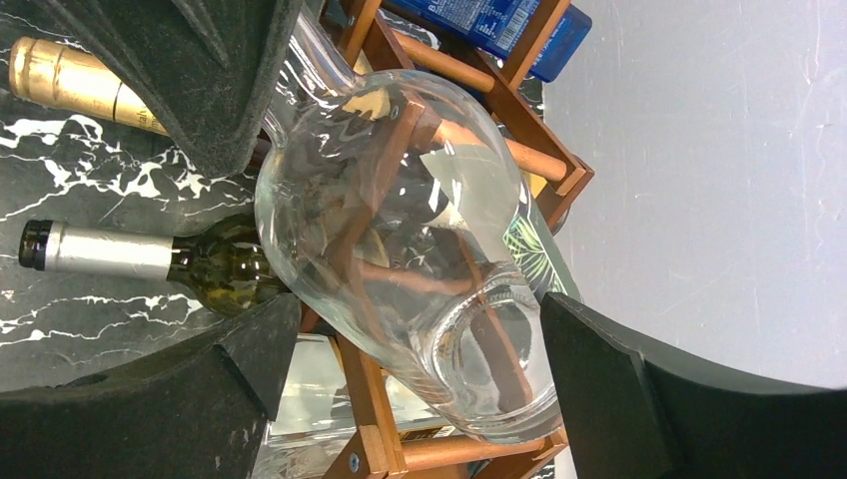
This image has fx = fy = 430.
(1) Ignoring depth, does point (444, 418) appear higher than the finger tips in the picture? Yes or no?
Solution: No
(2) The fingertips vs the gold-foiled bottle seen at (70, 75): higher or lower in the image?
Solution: Lower
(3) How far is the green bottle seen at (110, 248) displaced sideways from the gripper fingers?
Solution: Left by 175mm
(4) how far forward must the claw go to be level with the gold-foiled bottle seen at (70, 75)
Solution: Approximately 104mm
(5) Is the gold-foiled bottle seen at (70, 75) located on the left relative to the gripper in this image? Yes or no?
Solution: Yes
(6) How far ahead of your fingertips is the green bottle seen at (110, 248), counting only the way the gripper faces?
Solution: Approximately 75mm
